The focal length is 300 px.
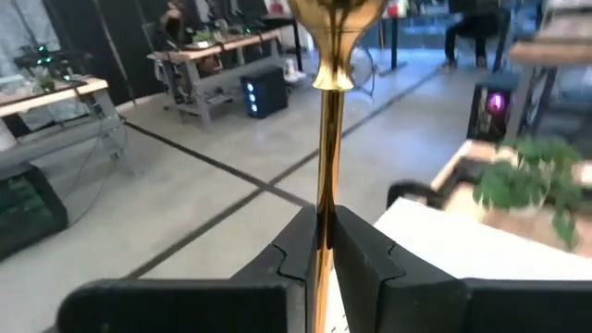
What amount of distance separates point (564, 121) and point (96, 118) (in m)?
3.657

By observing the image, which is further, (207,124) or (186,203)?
(207,124)

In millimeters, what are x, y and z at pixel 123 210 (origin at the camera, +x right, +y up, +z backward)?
(-1320, -302, -2254)

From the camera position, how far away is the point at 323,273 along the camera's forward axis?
4.12 inches

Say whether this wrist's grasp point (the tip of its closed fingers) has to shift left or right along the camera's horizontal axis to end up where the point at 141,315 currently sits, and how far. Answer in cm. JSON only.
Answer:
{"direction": "left", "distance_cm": 2.9}

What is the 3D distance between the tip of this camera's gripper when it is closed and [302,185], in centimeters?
214.3

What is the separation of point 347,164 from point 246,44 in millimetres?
1842

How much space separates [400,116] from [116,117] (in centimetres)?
259.3

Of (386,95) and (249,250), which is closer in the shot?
(249,250)

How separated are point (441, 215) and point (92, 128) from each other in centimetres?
269.8

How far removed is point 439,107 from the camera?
3.087 meters

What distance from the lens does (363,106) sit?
3.373 metres

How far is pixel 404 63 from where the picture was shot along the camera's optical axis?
184.53 inches

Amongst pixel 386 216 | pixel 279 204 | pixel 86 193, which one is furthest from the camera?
pixel 86 193

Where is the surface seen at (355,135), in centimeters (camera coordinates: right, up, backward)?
(53.7, 32.6, -278.8)

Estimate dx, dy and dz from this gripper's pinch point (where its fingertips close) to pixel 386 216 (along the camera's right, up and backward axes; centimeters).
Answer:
(10.2, -3.9, -26.9)

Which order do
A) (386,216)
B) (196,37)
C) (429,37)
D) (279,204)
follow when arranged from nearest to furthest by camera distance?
(386,216)
(279,204)
(196,37)
(429,37)

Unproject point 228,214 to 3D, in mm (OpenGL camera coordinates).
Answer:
(-481, -300, -2066)

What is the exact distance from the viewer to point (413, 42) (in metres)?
4.302

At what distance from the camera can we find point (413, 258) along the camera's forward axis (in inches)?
2.63

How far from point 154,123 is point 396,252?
4232mm

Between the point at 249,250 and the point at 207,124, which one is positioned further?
the point at 207,124

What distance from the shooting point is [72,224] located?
85.83 inches

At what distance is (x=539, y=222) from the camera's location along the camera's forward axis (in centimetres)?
51.6

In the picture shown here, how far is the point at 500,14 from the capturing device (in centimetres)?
315.9

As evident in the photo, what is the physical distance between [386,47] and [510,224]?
4.499 meters

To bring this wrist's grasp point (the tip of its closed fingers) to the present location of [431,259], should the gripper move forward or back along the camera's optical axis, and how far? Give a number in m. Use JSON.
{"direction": "forward", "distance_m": 0.211}
